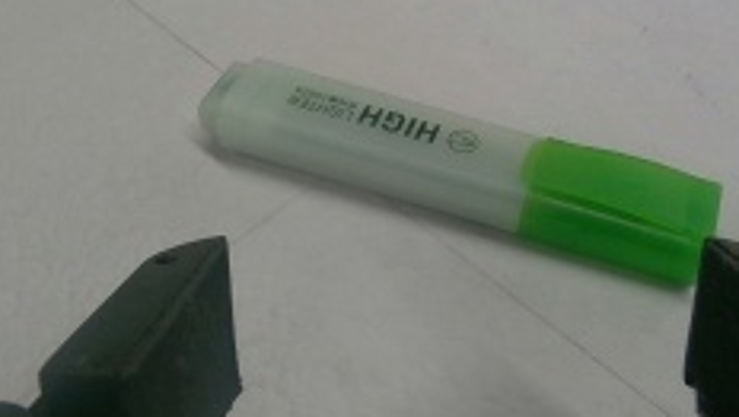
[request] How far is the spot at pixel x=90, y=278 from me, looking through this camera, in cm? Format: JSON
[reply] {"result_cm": 15}
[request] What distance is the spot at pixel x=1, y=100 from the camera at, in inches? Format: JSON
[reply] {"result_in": 8}
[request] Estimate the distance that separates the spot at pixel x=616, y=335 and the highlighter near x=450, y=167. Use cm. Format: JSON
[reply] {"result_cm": 5}
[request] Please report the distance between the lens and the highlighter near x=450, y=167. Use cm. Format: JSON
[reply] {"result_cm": 15}
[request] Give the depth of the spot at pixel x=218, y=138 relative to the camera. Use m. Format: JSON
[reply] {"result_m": 0.17}
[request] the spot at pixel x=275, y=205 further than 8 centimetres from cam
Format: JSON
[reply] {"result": true}
